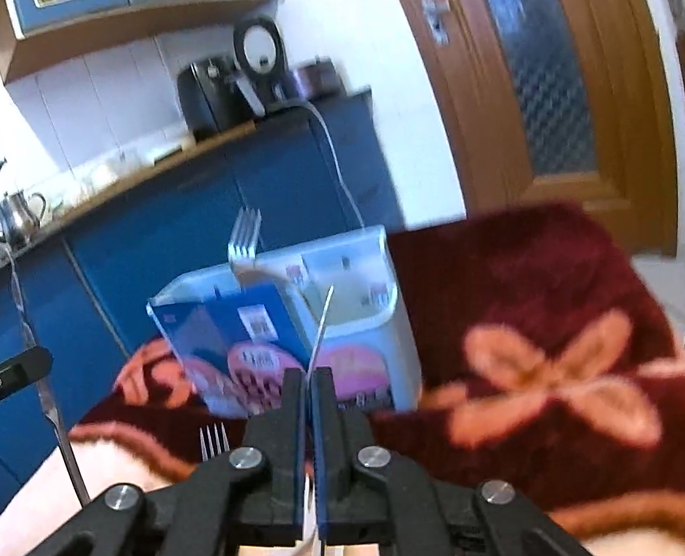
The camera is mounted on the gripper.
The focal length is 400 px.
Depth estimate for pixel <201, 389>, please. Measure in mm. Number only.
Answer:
314
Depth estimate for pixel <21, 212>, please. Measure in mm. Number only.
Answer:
856
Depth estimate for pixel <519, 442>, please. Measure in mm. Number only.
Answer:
208
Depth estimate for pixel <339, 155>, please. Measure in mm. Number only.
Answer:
1361
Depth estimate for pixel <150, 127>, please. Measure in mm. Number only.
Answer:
1286
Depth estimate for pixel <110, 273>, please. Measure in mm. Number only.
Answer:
734
